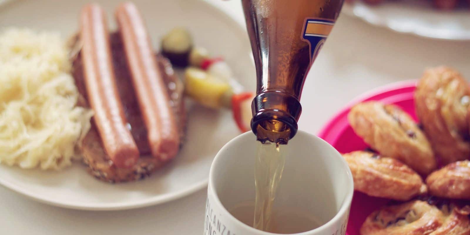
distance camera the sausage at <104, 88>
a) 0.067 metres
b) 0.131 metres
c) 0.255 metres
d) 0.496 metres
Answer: d)
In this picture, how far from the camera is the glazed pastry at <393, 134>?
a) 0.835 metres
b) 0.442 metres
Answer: b)
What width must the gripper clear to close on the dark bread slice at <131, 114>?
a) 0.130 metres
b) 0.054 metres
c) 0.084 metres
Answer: c)
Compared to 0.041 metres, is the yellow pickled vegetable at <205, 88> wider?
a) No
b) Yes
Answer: a)
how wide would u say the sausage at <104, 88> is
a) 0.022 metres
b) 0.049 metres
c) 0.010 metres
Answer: a)
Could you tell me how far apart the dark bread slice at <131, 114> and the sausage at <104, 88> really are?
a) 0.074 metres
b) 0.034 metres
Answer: b)
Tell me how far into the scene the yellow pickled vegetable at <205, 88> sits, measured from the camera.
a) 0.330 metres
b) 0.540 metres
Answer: b)
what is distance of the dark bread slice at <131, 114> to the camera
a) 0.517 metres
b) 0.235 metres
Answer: a)
